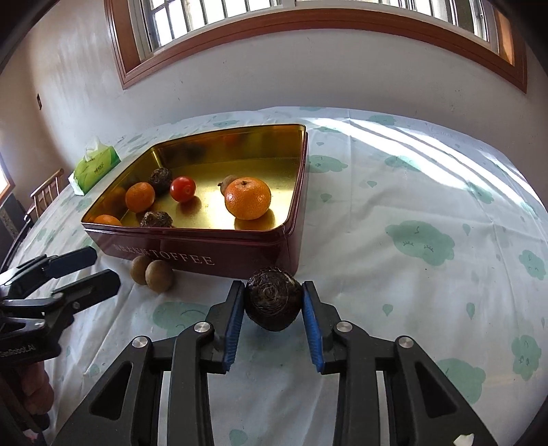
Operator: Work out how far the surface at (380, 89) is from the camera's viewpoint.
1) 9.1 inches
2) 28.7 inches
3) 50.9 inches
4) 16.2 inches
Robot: 4) 16.2 inches
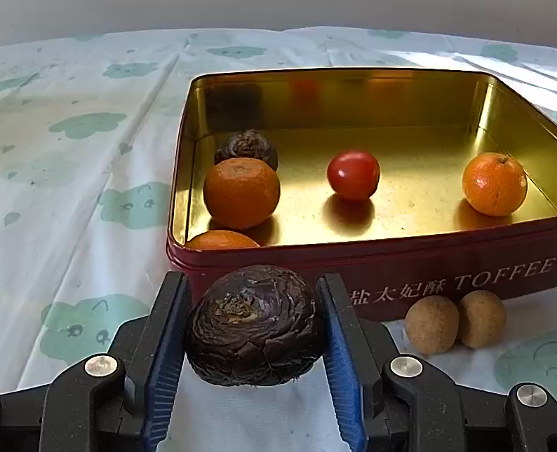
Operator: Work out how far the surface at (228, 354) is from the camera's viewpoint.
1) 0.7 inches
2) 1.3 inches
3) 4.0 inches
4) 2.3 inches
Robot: 3) 4.0 inches
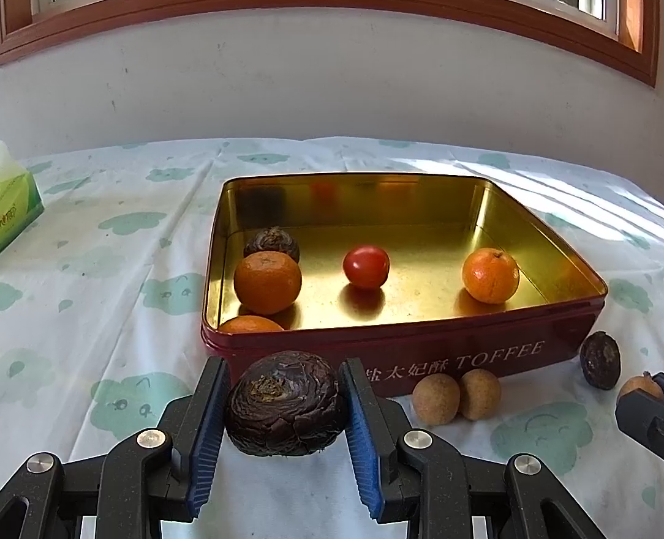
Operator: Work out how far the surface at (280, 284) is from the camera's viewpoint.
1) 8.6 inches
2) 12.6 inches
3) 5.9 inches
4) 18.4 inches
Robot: 1) 8.6 inches
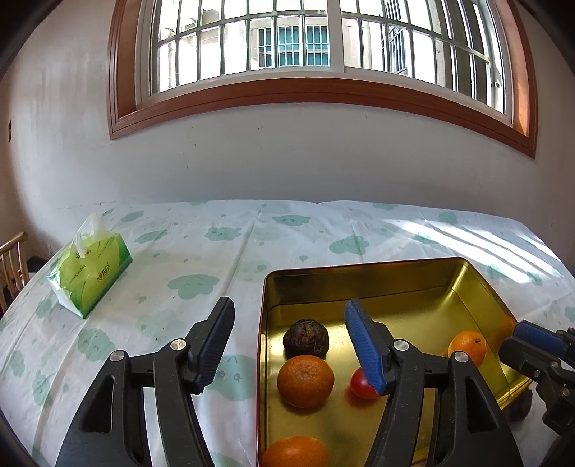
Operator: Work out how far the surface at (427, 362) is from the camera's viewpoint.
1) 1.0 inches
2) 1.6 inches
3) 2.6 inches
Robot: 3) 2.6 inches
